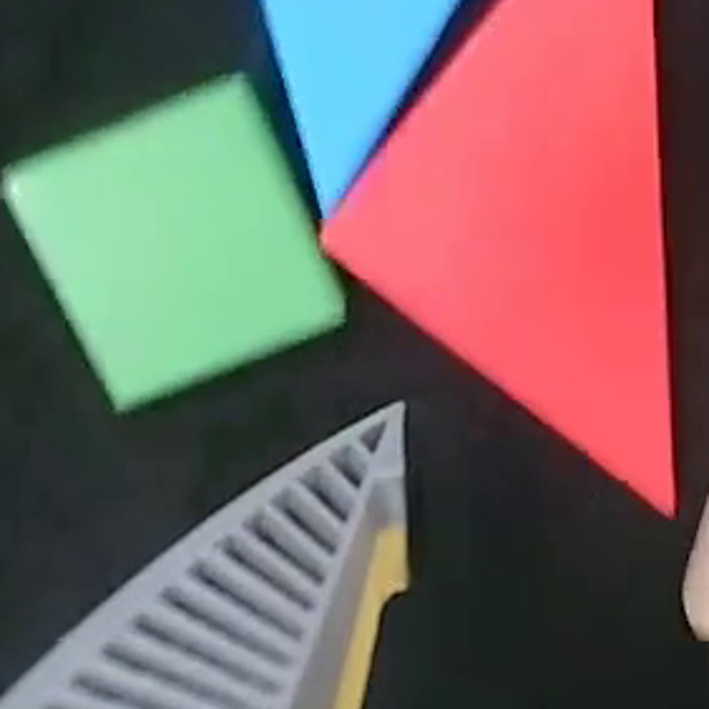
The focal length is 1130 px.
Does the green square have a width larger than 0.09 m? Yes or no? no
depth of the large red triangle at 546,207
Give it in meters. 0.16 m
need distance the small blue triangle at 370,3 to the large red triangle at 546,207
Give it in meters. 0.04 m
